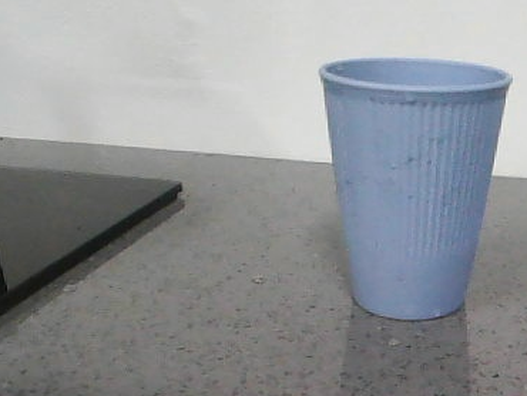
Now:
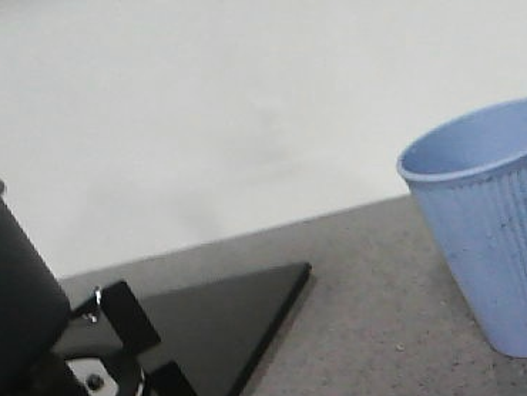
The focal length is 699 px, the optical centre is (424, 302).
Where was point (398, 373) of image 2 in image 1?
[247, 300]
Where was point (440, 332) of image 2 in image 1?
[305, 277]
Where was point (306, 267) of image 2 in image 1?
[177, 187]
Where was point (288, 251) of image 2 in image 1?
[161, 173]
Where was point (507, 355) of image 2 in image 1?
[369, 311]
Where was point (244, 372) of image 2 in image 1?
[71, 256]
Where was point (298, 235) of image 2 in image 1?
[177, 164]
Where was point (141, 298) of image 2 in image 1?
out of view
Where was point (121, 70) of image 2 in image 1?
out of view
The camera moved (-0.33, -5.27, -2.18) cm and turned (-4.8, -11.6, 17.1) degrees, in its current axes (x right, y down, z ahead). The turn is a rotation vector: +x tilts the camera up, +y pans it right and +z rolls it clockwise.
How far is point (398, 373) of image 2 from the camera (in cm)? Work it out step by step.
Match in image 1: (247, 300)
Lens distortion: small
Corrected for the turn = (247, 300) rotated by (4.8, 11.6, -17.1) degrees = (388, 273)
Disparity in y = 273 - 373 = -100 px
Pixels from centre = 273 - 302 = -29 px
Depth = (focal length * move down - pixels from centre * move ahead) / disparity = (699 * (-5.27) - (-29) * (-2.18)) / (-100) = (-3683.73 - 63.22) / (-100) = -3746.95 / (-100) = 37.5 cm
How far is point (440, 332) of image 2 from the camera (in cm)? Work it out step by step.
Match in image 1: (305, 277)
Lens distortion: small
Corrected for the turn = (305, 277) rotated by (4.8, 11.6, -17.1) degrees = (435, 234)
Disparity in y = 234 - 332 = -98 px
Pixels from centre = 234 - 302 = -68 px
Depth = (focal length * move down - pixels from centre * move ahead) / disparity = (699 * (-5.27) - (-68) * (-2.18)) / (-98) = (-3683.73 - 148.24) / (-98) = -3831.97 / (-98) = 39.1 cm
